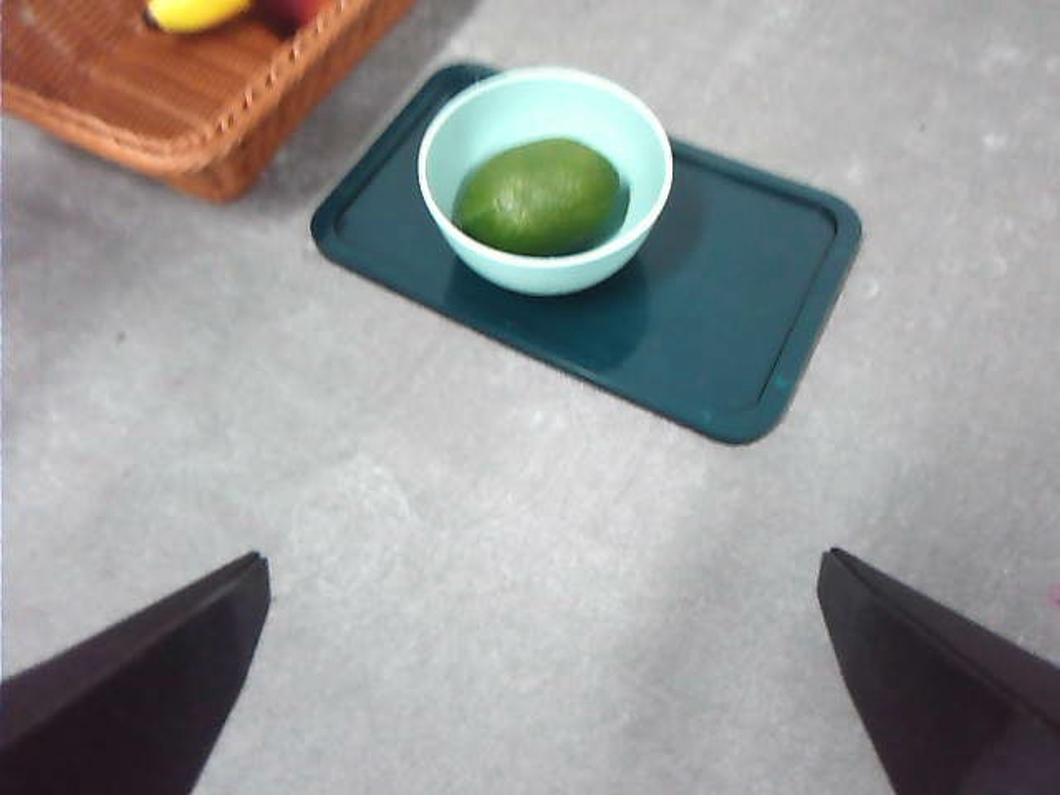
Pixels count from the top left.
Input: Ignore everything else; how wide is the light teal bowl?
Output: around 119 millimetres
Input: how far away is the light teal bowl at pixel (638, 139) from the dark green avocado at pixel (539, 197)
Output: around 64 millimetres
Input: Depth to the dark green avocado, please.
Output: around 351 millimetres
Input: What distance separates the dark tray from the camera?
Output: around 382 millimetres
